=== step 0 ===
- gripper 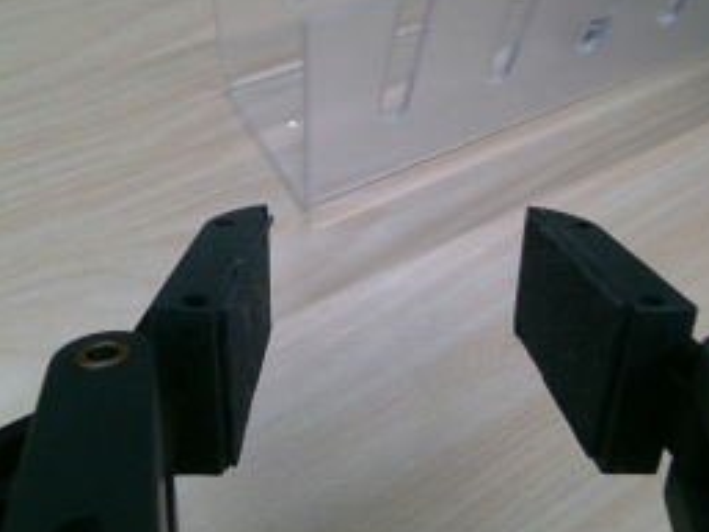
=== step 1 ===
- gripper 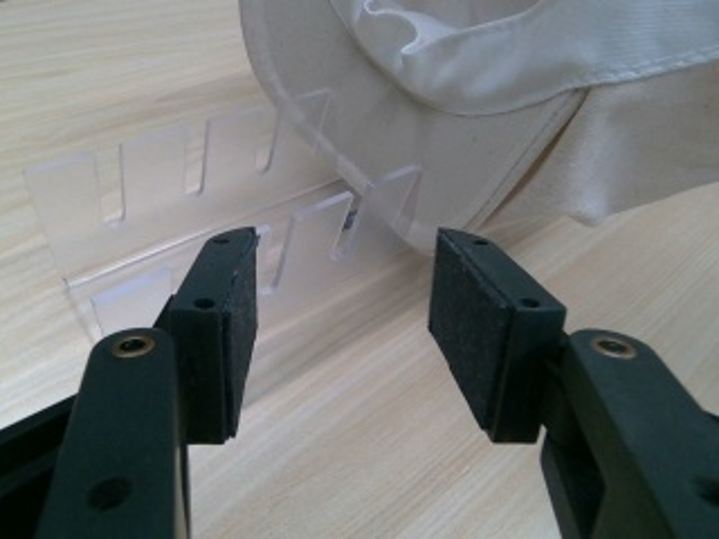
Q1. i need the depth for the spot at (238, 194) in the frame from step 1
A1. 9.7 inches.

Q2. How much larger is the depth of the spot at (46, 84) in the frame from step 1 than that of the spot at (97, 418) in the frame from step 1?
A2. 9.4 inches.

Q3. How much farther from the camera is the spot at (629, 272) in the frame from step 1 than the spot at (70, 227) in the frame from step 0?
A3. 5.0 inches.

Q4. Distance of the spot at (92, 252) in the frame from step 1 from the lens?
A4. 8.2 inches.

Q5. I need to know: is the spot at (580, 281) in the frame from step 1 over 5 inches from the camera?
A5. Yes.

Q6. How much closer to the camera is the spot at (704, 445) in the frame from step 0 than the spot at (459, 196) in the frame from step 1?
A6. 4.9 inches.

